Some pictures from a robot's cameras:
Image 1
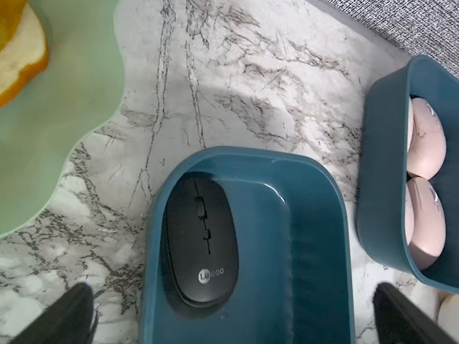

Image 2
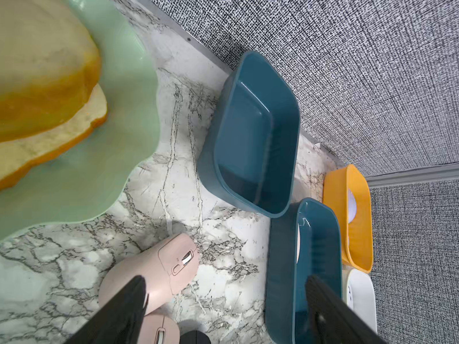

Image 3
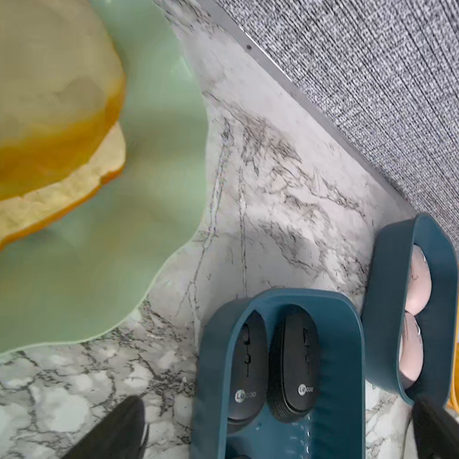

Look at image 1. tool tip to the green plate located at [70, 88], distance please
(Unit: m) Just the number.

0.161

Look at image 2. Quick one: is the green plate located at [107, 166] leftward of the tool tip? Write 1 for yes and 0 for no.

1

